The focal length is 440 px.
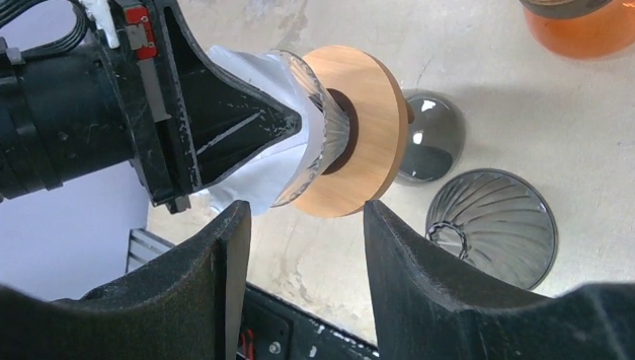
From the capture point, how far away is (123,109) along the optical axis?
17.8 cm

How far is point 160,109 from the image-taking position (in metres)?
0.188

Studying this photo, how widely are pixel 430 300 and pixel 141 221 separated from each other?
0.776 metres

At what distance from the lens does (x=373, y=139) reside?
0.281m

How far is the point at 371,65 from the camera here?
28.2cm

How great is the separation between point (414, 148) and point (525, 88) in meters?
0.108

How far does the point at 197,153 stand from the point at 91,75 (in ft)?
0.203

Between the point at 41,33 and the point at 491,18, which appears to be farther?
the point at 41,33

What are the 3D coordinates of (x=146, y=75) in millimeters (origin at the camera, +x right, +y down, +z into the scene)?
(-70, -43, 176)

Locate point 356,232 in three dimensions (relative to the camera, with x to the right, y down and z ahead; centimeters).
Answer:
(4.1, 5.5, 46.3)

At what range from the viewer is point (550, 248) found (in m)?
0.342

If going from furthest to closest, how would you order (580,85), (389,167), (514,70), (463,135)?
(463,135), (514,70), (580,85), (389,167)

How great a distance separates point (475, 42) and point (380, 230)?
0.320m

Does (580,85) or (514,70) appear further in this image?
(514,70)

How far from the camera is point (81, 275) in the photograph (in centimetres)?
71.3

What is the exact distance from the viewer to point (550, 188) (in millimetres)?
344

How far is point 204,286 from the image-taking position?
86mm

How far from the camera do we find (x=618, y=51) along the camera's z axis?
31.4 cm

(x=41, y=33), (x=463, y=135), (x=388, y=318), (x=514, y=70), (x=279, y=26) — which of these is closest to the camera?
(x=388, y=318)

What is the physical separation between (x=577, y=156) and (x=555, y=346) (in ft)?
1.120

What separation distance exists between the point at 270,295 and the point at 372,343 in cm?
14.9

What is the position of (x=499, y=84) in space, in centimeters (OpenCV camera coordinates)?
(15.4, -8.0, 36.9)

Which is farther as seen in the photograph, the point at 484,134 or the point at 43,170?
the point at 484,134
